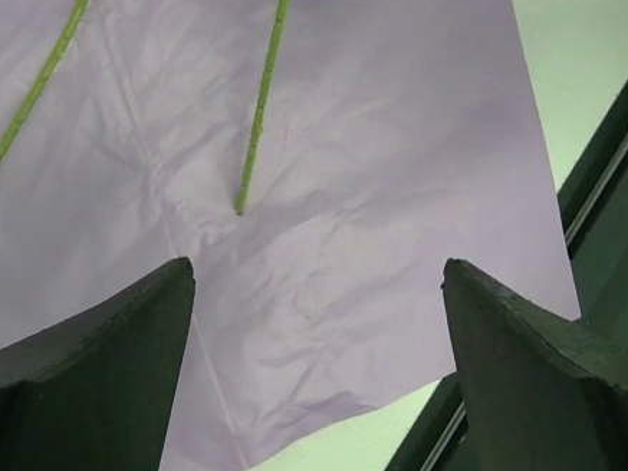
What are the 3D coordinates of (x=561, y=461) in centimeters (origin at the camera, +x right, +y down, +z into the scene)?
(3.5, 3.2, 7.9)

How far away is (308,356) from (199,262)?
0.093 meters

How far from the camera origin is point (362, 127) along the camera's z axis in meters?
0.362

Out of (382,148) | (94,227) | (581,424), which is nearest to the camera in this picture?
(581,424)

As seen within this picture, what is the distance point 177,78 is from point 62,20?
0.068m

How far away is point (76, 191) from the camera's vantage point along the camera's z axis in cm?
32.0

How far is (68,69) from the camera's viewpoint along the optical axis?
0.312 metres

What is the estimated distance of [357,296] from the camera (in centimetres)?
37.1

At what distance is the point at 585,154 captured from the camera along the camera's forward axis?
0.410 meters

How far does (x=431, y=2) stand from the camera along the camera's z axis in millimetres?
367

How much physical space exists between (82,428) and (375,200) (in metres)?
0.298

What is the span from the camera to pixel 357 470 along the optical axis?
0.384 meters

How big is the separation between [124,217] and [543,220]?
287 mm

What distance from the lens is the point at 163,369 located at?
0.413 ft

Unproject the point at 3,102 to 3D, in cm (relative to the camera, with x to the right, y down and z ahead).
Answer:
(-16.9, -7.2, 30.4)

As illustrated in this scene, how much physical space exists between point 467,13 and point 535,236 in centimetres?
16.4

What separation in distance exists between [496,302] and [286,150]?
10.02 inches

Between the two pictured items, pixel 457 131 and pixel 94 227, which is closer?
pixel 94 227

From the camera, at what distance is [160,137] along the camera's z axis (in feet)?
1.079

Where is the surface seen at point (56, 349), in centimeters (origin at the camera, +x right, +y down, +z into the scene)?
(-4.0, 1.8, 8.8)

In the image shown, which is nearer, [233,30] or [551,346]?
[551,346]

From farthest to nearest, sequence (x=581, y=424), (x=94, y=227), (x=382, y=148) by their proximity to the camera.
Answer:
(x=382, y=148), (x=94, y=227), (x=581, y=424)
